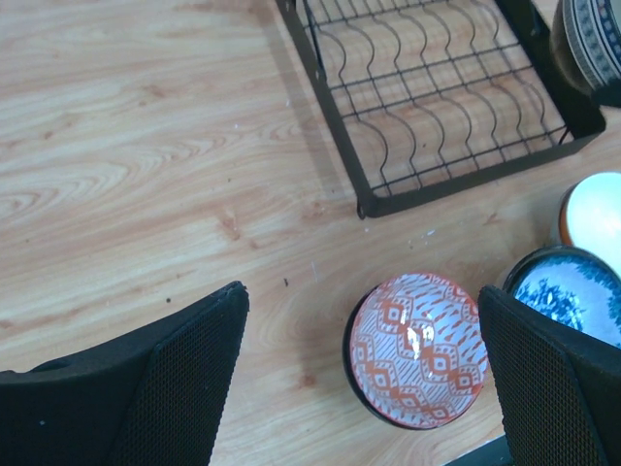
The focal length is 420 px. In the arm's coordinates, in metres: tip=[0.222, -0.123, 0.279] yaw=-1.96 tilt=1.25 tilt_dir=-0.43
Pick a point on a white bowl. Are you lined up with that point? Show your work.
White bowl: at (620, 220)
Spot straight below the gripper: (323, 358)
Offset right in the image ≈ 0.301 m
Offset up in the image ≈ 0.145 m
Image right, in the arm's axes = (cos(yaw), sin(yaw)) = (cos(-1.96), sin(-1.96)) = (-0.379, -0.925)
Image up, in the arm's axes = (-sin(yaw), cos(yaw)) = (0.925, -0.379)
Move = offset right × image right + offset up × image up = 0.301 × (-0.379, -0.925) + 0.145 × (0.925, -0.379) = (0.020, -0.333) m
Goal = tip + move = (0.222, -0.123) + (0.020, -0.333) = (0.242, -0.456) m
Length of the move = √(0.020² + (-0.333)²) = 0.334 m
Lined up (within 0.02 m)? 0.334 ≥ 0.02, so no
